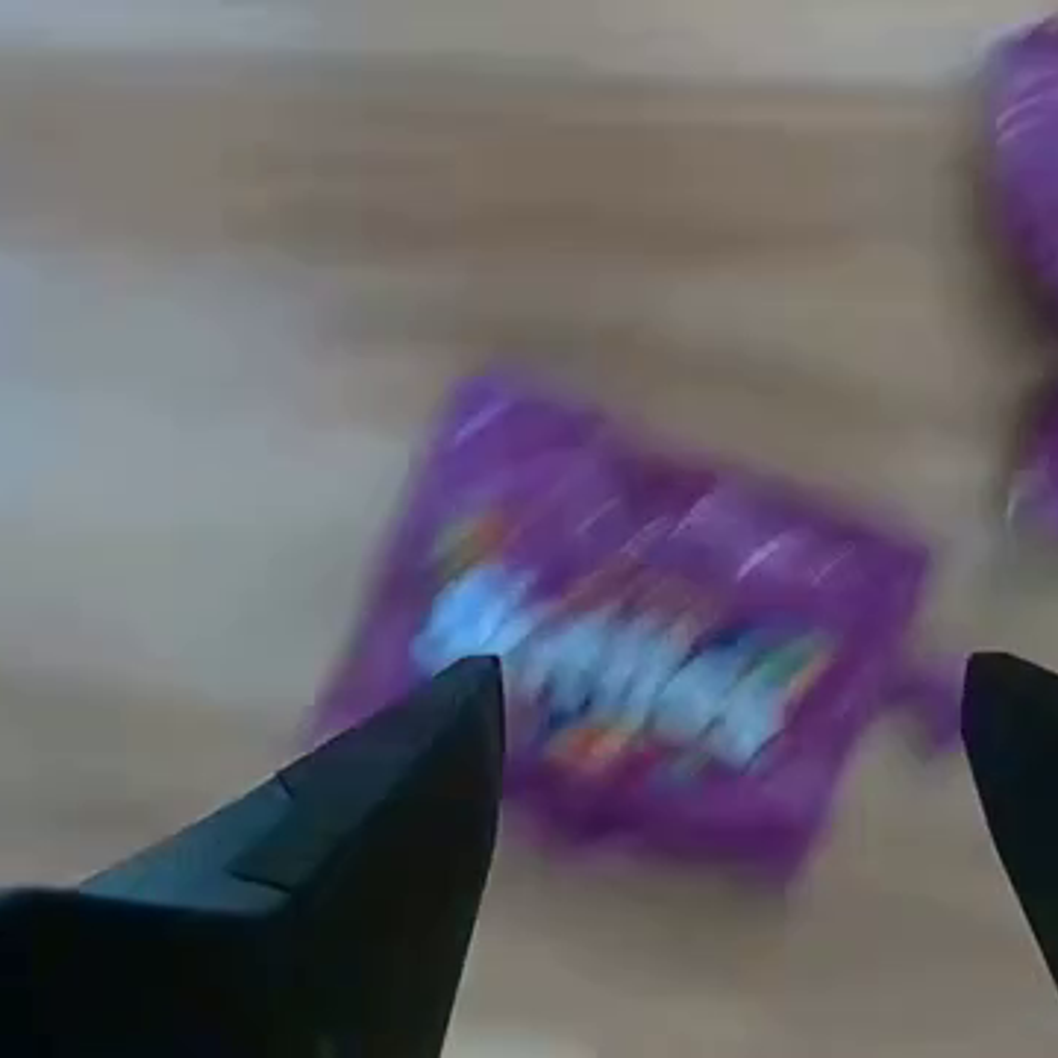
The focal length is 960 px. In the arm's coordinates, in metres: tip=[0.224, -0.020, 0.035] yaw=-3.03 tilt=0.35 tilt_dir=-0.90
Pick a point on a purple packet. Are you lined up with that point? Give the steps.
Purple packet: at (686, 603)
Going straight down, the gripper lands at: (777, 640)
Gap right in the picture ~ -0.013 m
Gap up in the picture ~ 0.006 m
Picture right, in the arm's axes = (cos(yaw), sin(yaw)) = (cos(-3.03), sin(-3.03)) = (-0.994, -0.111)
Picture up, in the arm's axes = (-sin(yaw), cos(yaw)) = (0.111, -0.994)
Move = gap right * picture right + gap up * picture up = -0.013 * (-0.994, -0.111) + 0.006 * (0.111, -0.994) = (0.014, -0.005) m
Goal = tip + move = (0.224, -0.020) + (0.014, -0.005) = (0.238, -0.025) m
Length of the move = sqrt(0.014**2 + (-0.005)**2) = 0.015 m
Lined up (within 0.02 m)? 0.015 < 0.02, so yes
